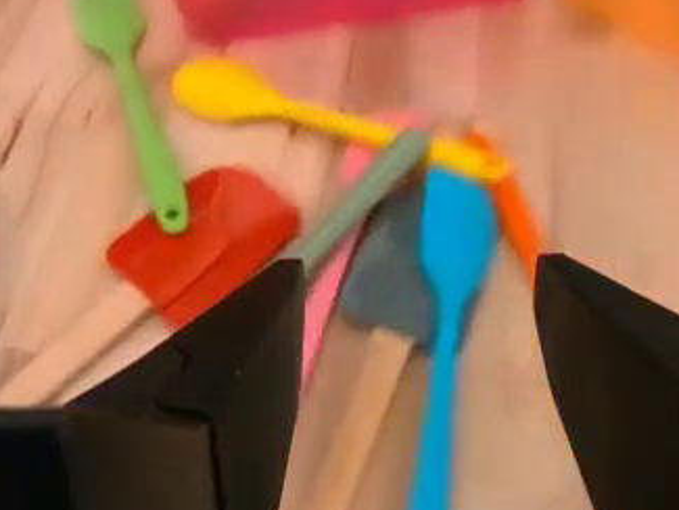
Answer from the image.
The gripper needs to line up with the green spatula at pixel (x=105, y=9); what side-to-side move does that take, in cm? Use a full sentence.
Lining my fingers up with the green spatula at pixel (x=105, y=9) takes a sideways move of 18.4 centimeters left.
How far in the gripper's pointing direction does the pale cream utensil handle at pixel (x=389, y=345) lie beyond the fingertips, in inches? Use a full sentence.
For the fingertips to be even with the pale cream utensil handle at pixel (x=389, y=345), the arm must advance 6.8 inches.
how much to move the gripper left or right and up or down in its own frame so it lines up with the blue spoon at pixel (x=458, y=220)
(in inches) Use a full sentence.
The alignment correction needed for the blue spoon at pixel (x=458, y=220) in the end effector's frame is 1.4 inches right and 3.3 inches down.
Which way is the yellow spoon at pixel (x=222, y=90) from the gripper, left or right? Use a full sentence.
With the gripper as reference, the yellow spoon at pixel (x=222, y=90) sits to the left.
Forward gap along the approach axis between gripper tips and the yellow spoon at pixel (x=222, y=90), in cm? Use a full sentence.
Along the gripper's pointing direction, the yellow spoon at pixel (x=222, y=90) lies ahead of the fingertips by 29.0 centimeters.
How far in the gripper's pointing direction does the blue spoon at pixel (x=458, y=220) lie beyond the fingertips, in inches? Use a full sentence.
Depth-wise, along the approach, the blue spoon at pixel (x=458, y=220) lies in front of the fingers by 8.6 inches.
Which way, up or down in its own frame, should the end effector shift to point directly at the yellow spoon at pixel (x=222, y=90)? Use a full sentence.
In the tool frame, the vertical direction toward the yellow spoon at pixel (x=222, y=90) is down.
